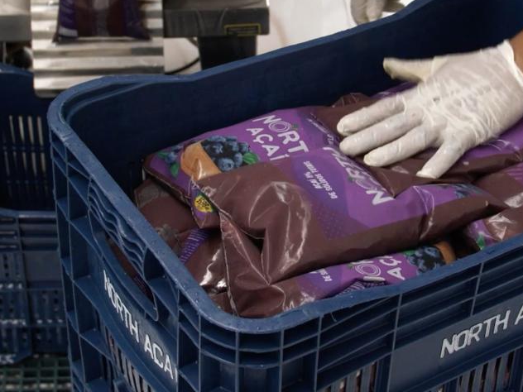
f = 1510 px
Operator: How long is the purple packaging bag @ (335, 212) physically? (in m)
Robot: I'd say 0.28 m.
